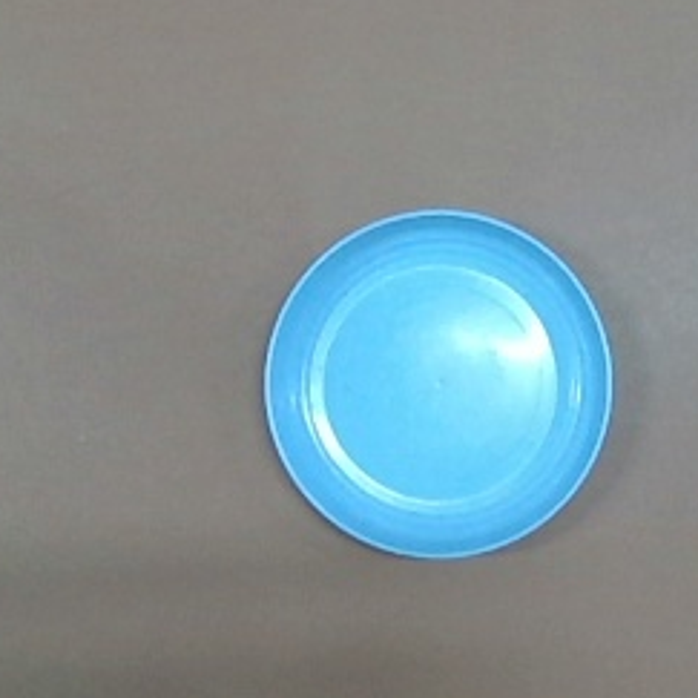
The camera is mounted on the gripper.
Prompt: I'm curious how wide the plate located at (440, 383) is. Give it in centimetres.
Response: 19.7 centimetres

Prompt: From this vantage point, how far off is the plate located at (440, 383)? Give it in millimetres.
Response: 644 millimetres

